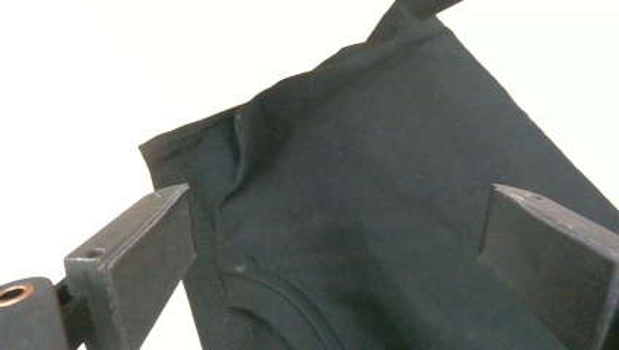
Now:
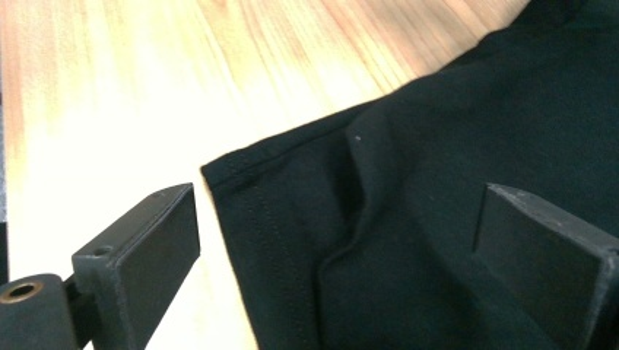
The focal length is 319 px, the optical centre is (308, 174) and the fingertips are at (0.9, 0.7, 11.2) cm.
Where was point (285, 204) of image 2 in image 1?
[199, 168]
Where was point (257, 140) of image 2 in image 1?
[180, 126]
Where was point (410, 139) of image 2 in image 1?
[282, 118]
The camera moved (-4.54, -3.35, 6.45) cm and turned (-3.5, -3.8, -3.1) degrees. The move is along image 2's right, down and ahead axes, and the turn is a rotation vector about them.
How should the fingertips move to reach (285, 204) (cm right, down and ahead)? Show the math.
Match in image 1: (199, 168)
Lens distortion: small
With the camera's turn undone = (199, 168) rotated by (3.5, 3.8, 3.1) degrees = (223, 144)
Disparity in x = 223 - 285 = -62 px
Pixels from centre = 223 - 308 = -85 px
Depth = (focal length * move right - pixels from centre * move ahead) / disparity = (319 * (-4.54) - (-85) * 6.45) / (-62) = (-1448.26 - (-548.25)) / (-62) = -900.01 / (-62) = 14.5 cm
Right of the camera = (x - centre x) * depth / focal length = (285 - 308) * 14.5 / 319 = -1.0 cm
Down from the camera = (y - centre y) * depth / focal length = (204 - 174) * 14.5 / 319 = 1.4 cm
Offset = (right, down, depth) - fingertips = (-1.0, 1.4, 14.5) - (0.9, 0.7, 11.2) = (-1.9, 0.7, 3.3) cm
Between the fingers? no
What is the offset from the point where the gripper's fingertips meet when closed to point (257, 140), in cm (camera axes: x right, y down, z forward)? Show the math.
Match in image 1: (180, 126)
Lens distortion: small
With the camera's turn undone = (180, 126) rotated by (3.5, 3.8, 3.1) degrees = (206, 101)
Disparity in x = 206 - 257 = -51 px
Pixels from centre = 206 - 308 = -102 px
Depth = (focal length * move right - pixels from centre * move ahead) / disparity = (319 * (-4.54) - (-102) * 6.45) / (-51) = (-1448.26 - (-657.9)) / (-51) = -790.36 / (-51) = 15.5 cm
Right of the camera = (x - centre x) * depth / focal length = (257 - 308) * 15.5 / 319 = -2.5 cm
Down from the camera = (y - centre y) * depth / focal length = (140 - 174) * 15.5 / 319 = -1.7 cm
Offset = (right, down, depth) - fingertips = (-2.5, -1.7, 15.5) - (0.9, 0.7, 11.2) = (-3.4, -2.4, 4.3) cm
Between the fingers? no
